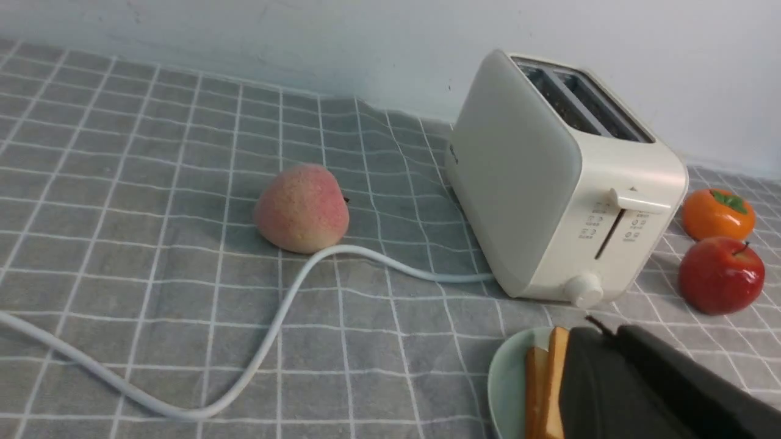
Prompt: Planning a pinch grasp: is the fuzzy pink peach narrower than the 200 mm finger gap? Answer yes or no.
Response: yes

Prompt: please estimate depth for the glossy red apple
Response: approximately 543 mm

Prompt: Guess how far the plate is from the lens.
Response: approximately 427 mm

Prompt: Depth estimate for the fuzzy pink peach, please.
Response: approximately 436 mm

Prompt: Measure the straight-line distance from the fuzzy pink peach at (299,214) to the plate at (508,363).
Response: approximately 200 mm

Prompt: I'd like the distance from the camera to the orange persimmon.
Response: approximately 657 mm

